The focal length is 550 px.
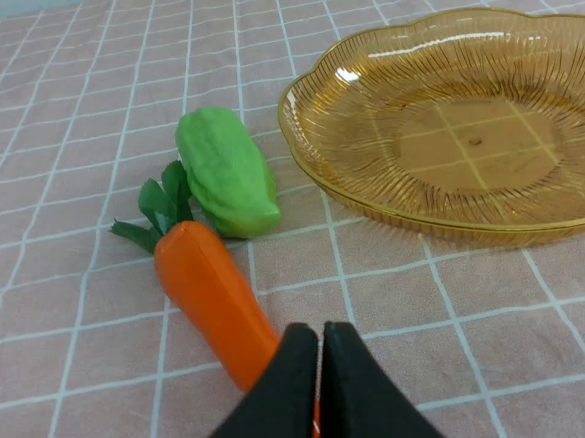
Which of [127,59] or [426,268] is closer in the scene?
[426,268]

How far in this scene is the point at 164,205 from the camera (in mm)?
308

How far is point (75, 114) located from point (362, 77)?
9.71 inches

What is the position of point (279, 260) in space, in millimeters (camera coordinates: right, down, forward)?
(-7, 23, 307)

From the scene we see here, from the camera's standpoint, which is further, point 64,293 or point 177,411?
point 64,293

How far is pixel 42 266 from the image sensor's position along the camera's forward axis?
0.335m

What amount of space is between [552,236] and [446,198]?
0.072 meters

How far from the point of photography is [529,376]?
0.233 metres

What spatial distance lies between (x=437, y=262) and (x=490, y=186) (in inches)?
2.64

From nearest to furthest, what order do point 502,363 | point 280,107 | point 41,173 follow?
point 502,363 → point 280,107 → point 41,173

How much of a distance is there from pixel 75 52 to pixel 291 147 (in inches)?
14.30

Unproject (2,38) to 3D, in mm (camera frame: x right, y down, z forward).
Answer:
(-330, -206, 641)

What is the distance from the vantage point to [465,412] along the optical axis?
0.226m

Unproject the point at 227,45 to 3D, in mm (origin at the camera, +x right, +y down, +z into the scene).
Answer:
(-62, -167, 532)

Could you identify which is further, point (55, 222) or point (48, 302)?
point (55, 222)

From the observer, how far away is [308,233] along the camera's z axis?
0.319 metres

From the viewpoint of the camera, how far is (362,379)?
89mm

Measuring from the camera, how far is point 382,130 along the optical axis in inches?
14.92

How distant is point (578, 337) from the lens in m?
0.242

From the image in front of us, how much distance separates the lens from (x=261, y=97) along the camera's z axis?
447 millimetres

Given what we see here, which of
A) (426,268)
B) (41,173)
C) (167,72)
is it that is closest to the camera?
(426,268)

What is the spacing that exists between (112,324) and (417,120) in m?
0.238

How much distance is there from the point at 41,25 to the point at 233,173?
48.5cm
